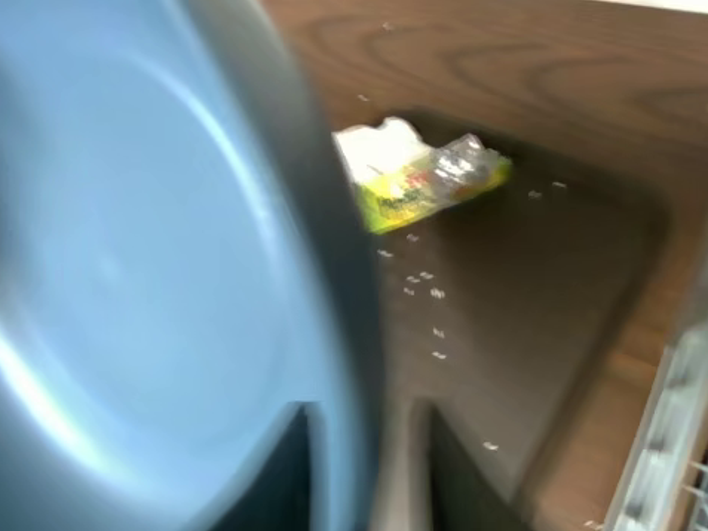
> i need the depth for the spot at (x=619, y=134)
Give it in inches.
The camera's distance to the spot at (x=619, y=134) comes out to 16.5 inches.
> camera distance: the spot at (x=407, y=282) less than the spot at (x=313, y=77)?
yep
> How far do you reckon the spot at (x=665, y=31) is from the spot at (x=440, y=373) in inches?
The straight-line distance between the spot at (x=665, y=31) and the spot at (x=440, y=373) is 15.1 inches.
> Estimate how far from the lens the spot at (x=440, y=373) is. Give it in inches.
From the lens, the spot at (x=440, y=373) is about 15.7 inches away.
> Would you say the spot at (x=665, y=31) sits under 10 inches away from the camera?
nope
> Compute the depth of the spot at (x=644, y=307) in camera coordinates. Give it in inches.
The spot at (x=644, y=307) is at a depth of 14.2 inches.
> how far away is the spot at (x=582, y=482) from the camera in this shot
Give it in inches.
The spot at (x=582, y=482) sits 13.2 inches from the camera.
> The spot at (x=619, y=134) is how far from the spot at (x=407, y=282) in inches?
The direct distance between the spot at (x=407, y=282) and the spot at (x=619, y=134) works out to 9.1 inches.
